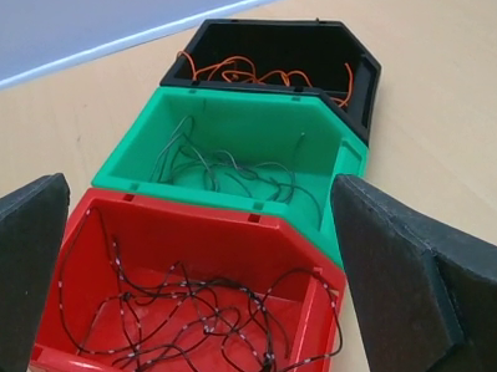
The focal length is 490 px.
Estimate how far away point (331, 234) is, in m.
0.323
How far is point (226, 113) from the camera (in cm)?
41.5
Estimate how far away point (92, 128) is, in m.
0.503
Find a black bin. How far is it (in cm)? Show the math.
Position in the image: (318, 47)
Endpoints: (194, 37), (375, 89)
Size in the image = √((375 − 194)² + (89 − 37)²) = 188 px
Actual size ≈ 17.7 cm
Distance = focal length × actual size ÷ size in the image = 490 × 17.7 ÷ 188 = 46.1 cm
